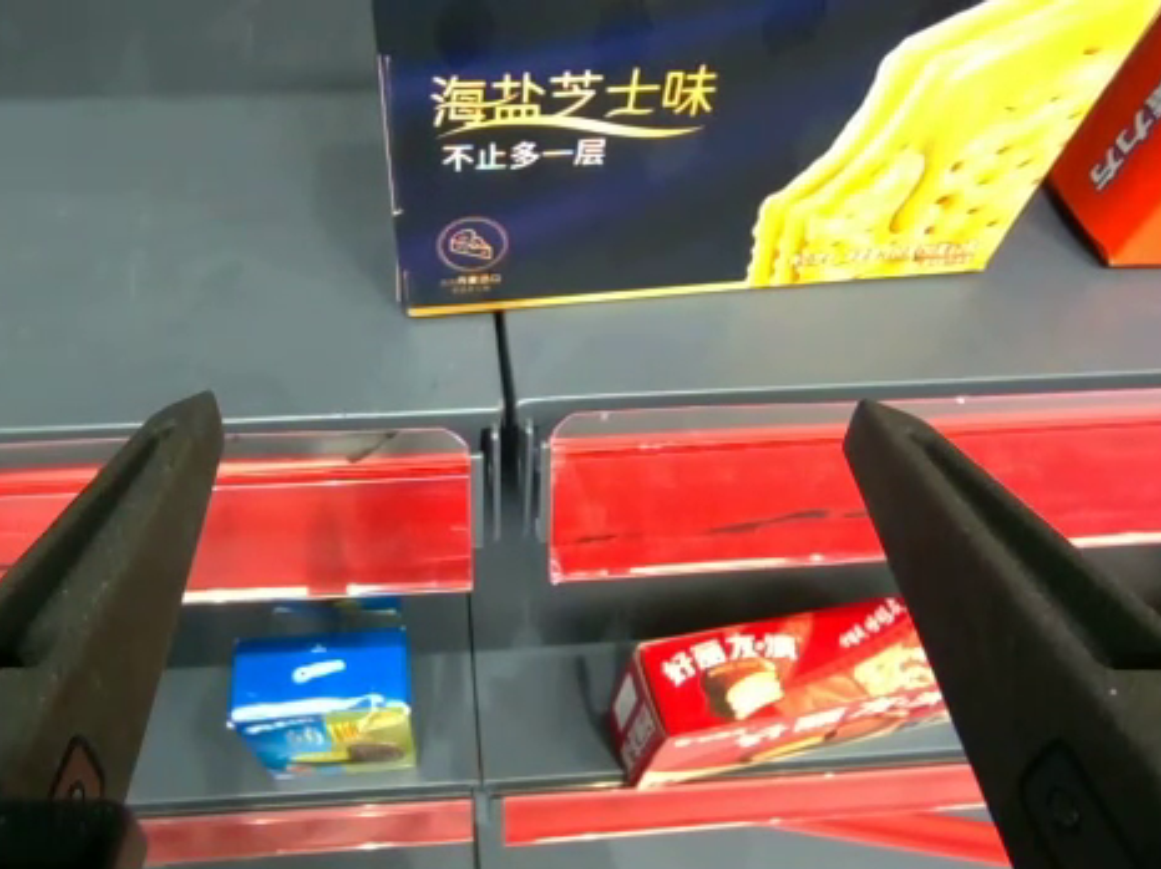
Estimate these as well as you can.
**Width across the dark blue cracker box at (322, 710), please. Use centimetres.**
around 9.7 centimetres

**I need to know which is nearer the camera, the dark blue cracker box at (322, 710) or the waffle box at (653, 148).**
the waffle box

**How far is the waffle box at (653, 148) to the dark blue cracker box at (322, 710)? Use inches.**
around 13.8 inches

